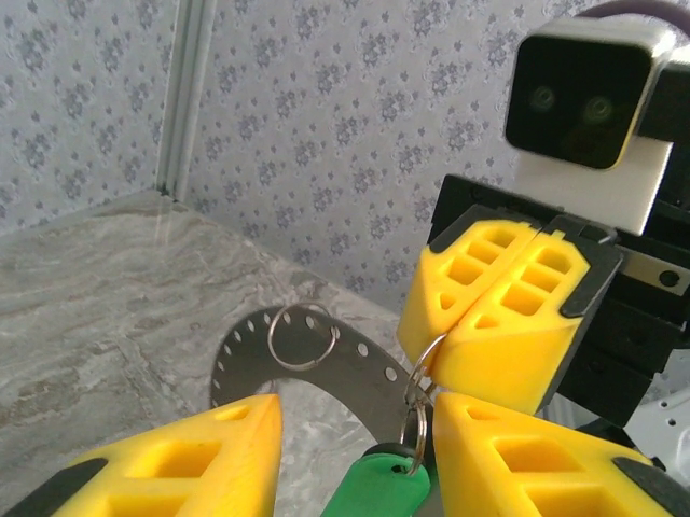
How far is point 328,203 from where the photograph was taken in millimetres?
760

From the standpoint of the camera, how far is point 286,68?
0.695 meters

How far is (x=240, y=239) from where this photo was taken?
740 millimetres

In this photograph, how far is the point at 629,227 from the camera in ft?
0.530

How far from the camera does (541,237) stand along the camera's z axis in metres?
0.141

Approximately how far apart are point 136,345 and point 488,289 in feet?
1.522

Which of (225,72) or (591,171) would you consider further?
(225,72)

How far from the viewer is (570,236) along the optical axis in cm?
14.2

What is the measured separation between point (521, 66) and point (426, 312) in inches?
3.75

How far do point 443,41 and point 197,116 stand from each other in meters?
0.455

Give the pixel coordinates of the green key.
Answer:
(376, 488)

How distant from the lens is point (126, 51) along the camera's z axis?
628 mm

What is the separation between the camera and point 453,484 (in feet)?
0.252

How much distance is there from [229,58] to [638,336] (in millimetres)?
746

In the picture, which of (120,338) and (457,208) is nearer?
(457,208)

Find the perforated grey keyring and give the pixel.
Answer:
(361, 372)

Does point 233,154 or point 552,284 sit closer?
point 552,284

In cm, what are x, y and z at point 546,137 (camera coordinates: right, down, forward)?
(7.1, -4.4, 15.3)

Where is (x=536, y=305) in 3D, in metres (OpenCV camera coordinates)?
(0.053, 0.013, 0.121)
